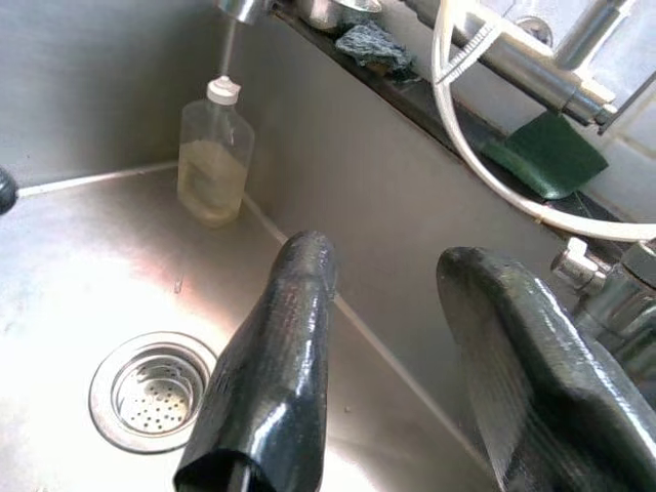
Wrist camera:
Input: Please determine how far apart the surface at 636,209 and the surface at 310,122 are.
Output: That's roughly 292mm.
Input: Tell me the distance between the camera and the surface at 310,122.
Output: Maybe 421mm.
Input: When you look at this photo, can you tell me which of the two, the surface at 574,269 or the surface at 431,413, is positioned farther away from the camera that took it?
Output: The surface at 431,413, it's more distant.
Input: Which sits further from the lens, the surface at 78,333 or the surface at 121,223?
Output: Probably the surface at 121,223.
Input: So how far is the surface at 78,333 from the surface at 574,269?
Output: Best guess: 389mm.
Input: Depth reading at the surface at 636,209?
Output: The camera is 304mm from the surface at 636,209.
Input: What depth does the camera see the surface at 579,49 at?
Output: The depth is 261mm.
